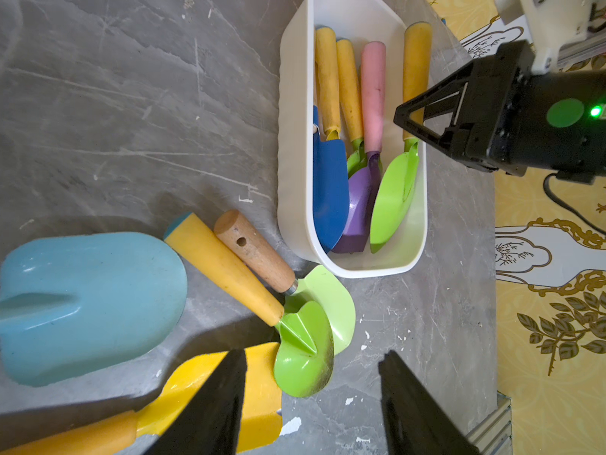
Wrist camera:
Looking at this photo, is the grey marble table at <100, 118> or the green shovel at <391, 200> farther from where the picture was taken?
The green shovel.
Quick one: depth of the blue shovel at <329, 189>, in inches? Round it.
8 inches.
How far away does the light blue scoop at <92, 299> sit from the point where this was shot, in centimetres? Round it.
16 centimetres.
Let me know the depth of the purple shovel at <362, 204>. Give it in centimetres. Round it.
25 centimetres.
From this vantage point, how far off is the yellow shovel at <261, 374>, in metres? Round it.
0.20 metres.
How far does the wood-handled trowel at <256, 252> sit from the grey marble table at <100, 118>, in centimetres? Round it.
13 centimetres.
